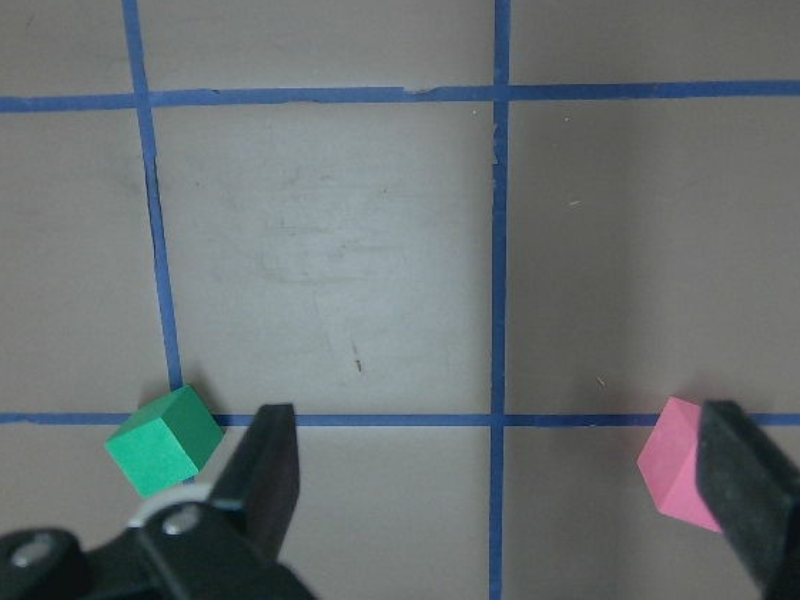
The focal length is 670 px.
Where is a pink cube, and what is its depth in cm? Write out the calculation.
Position in the image: (666, 461)
Edges: (664, 408), (683, 519)
Span in the image = √((683 − 664)² + (519 − 408)²) = 113 px
True span ≈ 7.8 cm
Distance = focal length × true span ÷ span in the image = 670 × 7.8 ÷ 113 = 46.2 cm
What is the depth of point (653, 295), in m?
0.466
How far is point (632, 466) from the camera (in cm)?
50.0
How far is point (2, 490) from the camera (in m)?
0.523
